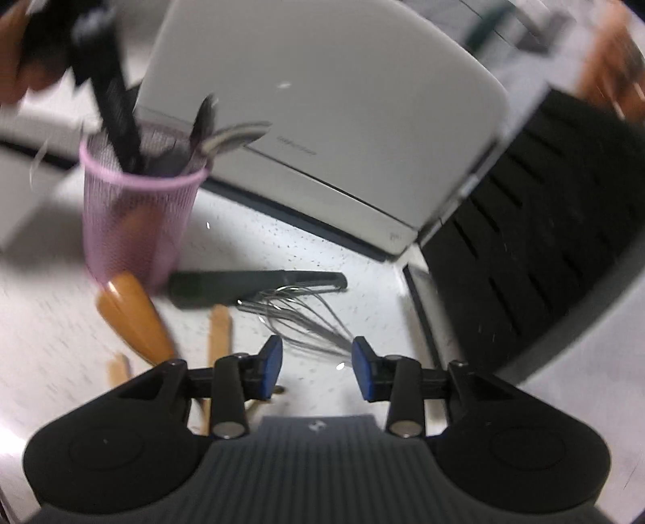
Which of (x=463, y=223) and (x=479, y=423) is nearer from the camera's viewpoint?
(x=479, y=423)

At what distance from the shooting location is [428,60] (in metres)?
0.23

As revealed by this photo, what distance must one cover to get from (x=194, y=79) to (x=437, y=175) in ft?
0.95

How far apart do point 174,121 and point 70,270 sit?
188mm

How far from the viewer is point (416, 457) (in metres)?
0.04

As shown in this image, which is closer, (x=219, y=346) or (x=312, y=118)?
(x=219, y=346)

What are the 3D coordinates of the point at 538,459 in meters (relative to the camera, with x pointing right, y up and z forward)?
(0.043, -0.037, 0.037)

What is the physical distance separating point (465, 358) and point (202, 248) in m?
0.24

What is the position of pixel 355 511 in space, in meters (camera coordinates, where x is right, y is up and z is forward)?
(0.006, -0.037, 0.035)

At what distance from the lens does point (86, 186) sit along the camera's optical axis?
0.429 feet

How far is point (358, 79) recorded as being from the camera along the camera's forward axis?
247mm

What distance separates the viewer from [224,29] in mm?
205

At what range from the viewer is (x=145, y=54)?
25.36 inches

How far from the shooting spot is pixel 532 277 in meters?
0.17

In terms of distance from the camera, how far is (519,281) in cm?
17.9

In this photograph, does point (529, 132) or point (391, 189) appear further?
point (391, 189)

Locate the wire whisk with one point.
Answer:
(300, 318)

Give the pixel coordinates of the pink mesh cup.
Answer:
[137,225]

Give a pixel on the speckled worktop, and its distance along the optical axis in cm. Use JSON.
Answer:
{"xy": [290, 246], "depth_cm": 33.1}

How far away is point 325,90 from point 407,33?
0.338ft
